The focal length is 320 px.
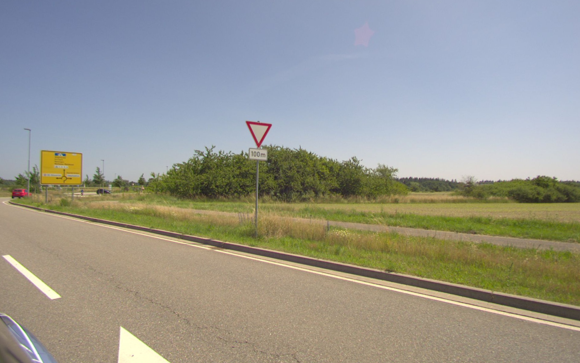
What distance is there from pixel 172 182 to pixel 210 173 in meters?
5.06

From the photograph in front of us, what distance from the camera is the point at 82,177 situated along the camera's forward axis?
30133mm

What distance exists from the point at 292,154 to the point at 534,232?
126 ft

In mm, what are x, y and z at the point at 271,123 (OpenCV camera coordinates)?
(-536, -1656, 9281)

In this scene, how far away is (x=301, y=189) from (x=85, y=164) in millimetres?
26606

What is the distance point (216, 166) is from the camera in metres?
43.1

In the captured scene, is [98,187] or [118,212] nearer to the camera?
[118,212]

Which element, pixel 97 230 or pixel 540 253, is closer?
pixel 540 253

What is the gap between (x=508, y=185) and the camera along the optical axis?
6439 centimetres

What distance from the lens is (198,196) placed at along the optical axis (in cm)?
4017

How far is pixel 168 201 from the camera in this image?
119 feet

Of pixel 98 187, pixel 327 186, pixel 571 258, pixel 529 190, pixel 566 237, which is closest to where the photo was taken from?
pixel 571 258

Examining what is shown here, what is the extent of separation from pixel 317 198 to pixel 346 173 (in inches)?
329

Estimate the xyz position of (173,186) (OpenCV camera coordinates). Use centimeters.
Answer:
(-1442, 59, 3906)

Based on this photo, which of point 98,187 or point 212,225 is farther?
point 98,187

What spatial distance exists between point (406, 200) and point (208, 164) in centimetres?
2994

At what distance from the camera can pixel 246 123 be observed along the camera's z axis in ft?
29.5

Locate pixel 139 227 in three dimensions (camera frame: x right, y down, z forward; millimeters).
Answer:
(-5755, 1708, 12024)

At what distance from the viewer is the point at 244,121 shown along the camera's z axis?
8.90m

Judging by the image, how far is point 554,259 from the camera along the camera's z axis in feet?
21.9

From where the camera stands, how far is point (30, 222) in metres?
14.4

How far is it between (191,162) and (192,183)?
390 cm

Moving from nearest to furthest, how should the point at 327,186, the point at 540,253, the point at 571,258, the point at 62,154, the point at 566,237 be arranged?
1. the point at 571,258
2. the point at 540,253
3. the point at 566,237
4. the point at 62,154
5. the point at 327,186
